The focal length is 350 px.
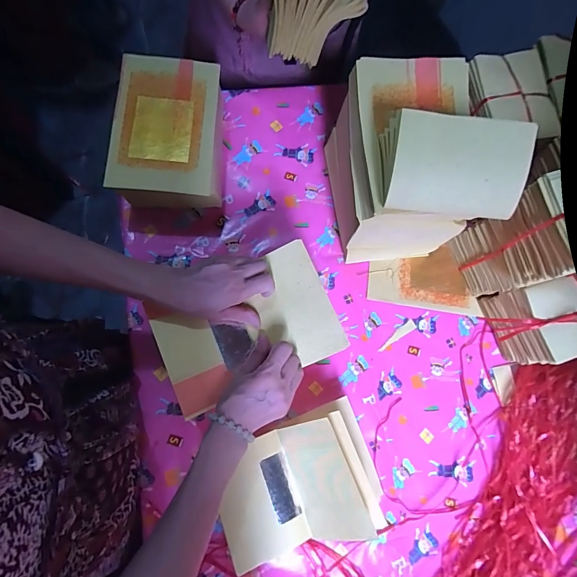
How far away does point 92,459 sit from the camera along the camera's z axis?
398mm

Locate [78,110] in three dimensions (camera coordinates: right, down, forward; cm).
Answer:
(-84.7, -71.8, 142.5)

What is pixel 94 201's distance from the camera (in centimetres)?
140.5

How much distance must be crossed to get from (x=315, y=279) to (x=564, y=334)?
14.93 inches

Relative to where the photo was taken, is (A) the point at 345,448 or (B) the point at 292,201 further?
(B) the point at 292,201

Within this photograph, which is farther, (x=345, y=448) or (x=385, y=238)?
(x=385, y=238)

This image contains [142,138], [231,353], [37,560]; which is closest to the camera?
[37,560]

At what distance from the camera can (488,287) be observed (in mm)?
606

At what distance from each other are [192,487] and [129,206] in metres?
0.47

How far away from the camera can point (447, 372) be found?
62.4cm

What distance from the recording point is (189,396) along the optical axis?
1.415 ft

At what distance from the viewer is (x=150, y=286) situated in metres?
0.41

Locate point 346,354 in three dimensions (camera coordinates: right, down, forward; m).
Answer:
(0.101, 0.116, 0.616)

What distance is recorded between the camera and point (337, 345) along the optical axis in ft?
1.51

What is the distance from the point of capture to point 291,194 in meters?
0.66

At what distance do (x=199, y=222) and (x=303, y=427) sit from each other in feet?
1.27

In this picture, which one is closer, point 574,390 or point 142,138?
point 142,138

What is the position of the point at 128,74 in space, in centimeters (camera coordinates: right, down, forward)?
(-25.4, -34.0, 56.0)

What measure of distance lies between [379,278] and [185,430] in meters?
0.42

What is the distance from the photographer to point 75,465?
0.38 m

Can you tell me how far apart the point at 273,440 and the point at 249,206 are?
0.40 m

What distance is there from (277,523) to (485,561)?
33.2 centimetres

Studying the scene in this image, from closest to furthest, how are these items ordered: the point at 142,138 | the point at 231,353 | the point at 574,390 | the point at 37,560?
the point at 37,560, the point at 231,353, the point at 142,138, the point at 574,390
